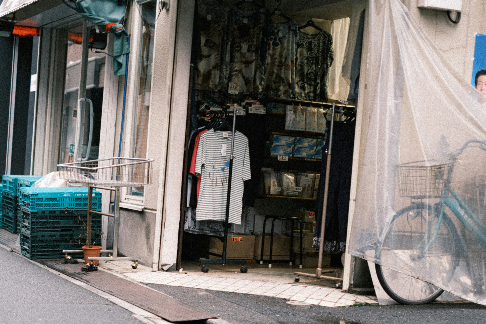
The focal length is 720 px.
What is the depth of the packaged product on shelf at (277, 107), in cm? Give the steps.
Edges: (265, 107), (285, 108)
Physical size ≈ 28.1 cm
Apparent size = √((285 − 265)² + (108 − 107)²) = 20 px
Distance from the camera = focal length × physical size / apparent size = 720 × 28.1 / 20 = 1011.6 cm
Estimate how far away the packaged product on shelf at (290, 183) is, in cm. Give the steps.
Edges: (290, 172), (290, 196)
Physical size ≈ 34.7 cm
Apparent size = 196 − 172 = 24 px
Distance from the camera = focal length × physical size / apparent size = 720 × 34.7 / 24 = 1041.0 cm
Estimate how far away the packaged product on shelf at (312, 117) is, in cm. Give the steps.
Edges: (311, 106), (311, 132)
Physical size ≈ 36.3 cm
Apparent size = 132 − 106 = 26 px
Distance from the camera = focal length × physical size / apparent size = 720 × 36.3 / 26 = 1005.2 cm
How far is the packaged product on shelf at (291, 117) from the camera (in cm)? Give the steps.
Edges: (292, 105), (290, 130)
Physical size ≈ 35.7 cm
Apparent size = √((292 − 290)² + (130 − 105)²) = 25 px
Distance from the camera = focal length × physical size / apparent size = 720 × 35.7 / 25 = 1028.2 cm
